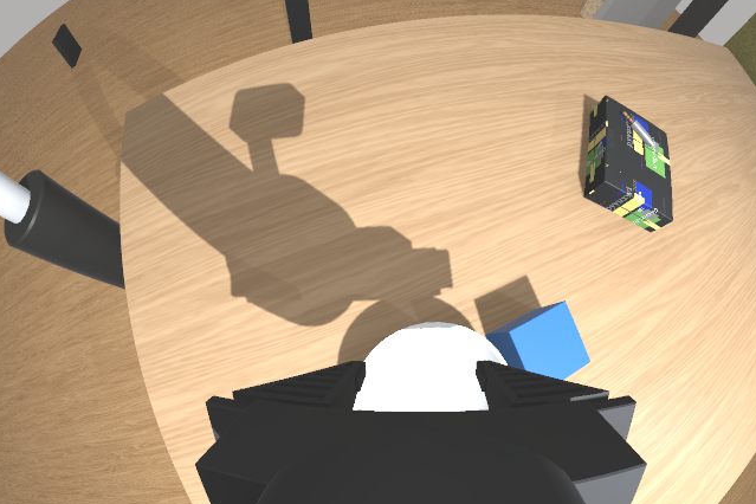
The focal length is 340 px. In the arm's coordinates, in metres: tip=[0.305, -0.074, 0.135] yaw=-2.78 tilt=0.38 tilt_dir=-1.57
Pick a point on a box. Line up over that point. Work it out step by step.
Box: at (628, 167)
Where the gripper would land: (405, 361)
Offset right in the picture: about 0.191 m
Offset up in the picture: about 0.152 m
Picture right, in the arm's axes = (cos(yaw), sin(yaw)) = (cos(-2.78), sin(-2.78)) = (-0.935, -0.354)
Picture up, in the arm's axes = (-sin(yaw), cos(yaw)) = (0.354, -0.935)
Move = offset right * picture right + offset up * picture up = 0.191 * (-0.935, -0.354) + 0.152 * (0.354, -0.935) = (-0.125, -0.210) m
Goal = tip + move = (0.305, -0.074) + (-0.125, -0.210) = (0.180, -0.284) m
Distance to move = sqrt((-0.125)^2 + (-0.210)^2) = 0.244 m
Lined up before the move (within 0.02 m)? 0.244 >= 0.02, so no
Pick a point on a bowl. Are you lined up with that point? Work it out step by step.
Bowl: at (426, 370)
Where the gripper would land: (405, 361)
Offset right in the picture: about 0.014 m
Offset up in the picture: about -0.005 m
Picture right, in the arm's axes = (cos(yaw), sin(yaw)) = (cos(-2.78), sin(-2.78)) = (-0.935, -0.354)
Picture up, in the arm's axes = (-sin(yaw), cos(yaw)) = (0.354, -0.935)
Move = offset right * picture right + offset up * picture up = 0.014 * (-0.935, -0.354) + (-0.005) * (0.354, -0.935) = (-0.015, 0.000) m
Goal = tip + move = (0.305, -0.074) + (-0.015, 0.000) = (0.290, -0.074) m
Distance to move = sqrt((-0.015)^2 + 0.000^2) = 0.015 m
Lined up (within 0.02 m)? 0.015 < 0.02, so yes
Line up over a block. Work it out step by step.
Block: at (542, 342)
Where the gripper would land: (405, 361)
Offset right in the picture: about 0.078 m
Offset up in the picture: about 0.010 m
Picture right, in the arm's axes = (cos(yaw), sin(yaw)) = (cos(-2.78), sin(-2.78)) = (-0.935, -0.354)
Picture up, in the arm's axes = (-sin(yaw), cos(yaw)) = (0.354, -0.935)
Move = offset right * picture right + offset up * picture up = 0.078 * (-0.935, -0.354) + 0.010 * (0.354, -0.935) = (-0.069, -0.037) m
Goal = tip + move = (0.305, -0.074) + (-0.069, -0.037) = (0.236, -0.111) m
Distance to move = sqrt((-0.069)^2 + (-0.037)^2) = 0.078 m
Lined up before the move (within 0.02 m)? 0.078 >= 0.02, so no
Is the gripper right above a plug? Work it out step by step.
Plug: at (640, 130)
Where the gripper would land: (405, 361)
Offset right in the picture: about 0.217 m
Offset up in the picture: about 0.194 m
Picture right, in the arm's axes = (cos(yaw), sin(yaw)) = (cos(-2.78), sin(-2.78)) = (-0.935, -0.354)
Picture up, in the arm's axes = (-sin(yaw), cos(yaw)) = (0.354, -0.935)
Move = offset right * picture right + offset up * picture up = 0.217 * (-0.935, -0.354) + 0.194 * (0.354, -0.935) = (-0.134, -0.258) m
Goal = tip + move = (0.305, -0.074) + (-0.134, -0.258) = (0.171, -0.332) m
Distance to move = sqrt((-0.134)^2 + (-0.258)^2) = 0.291 m
Lined up (within 0.02 m)? 0.291 >= 0.02, so no
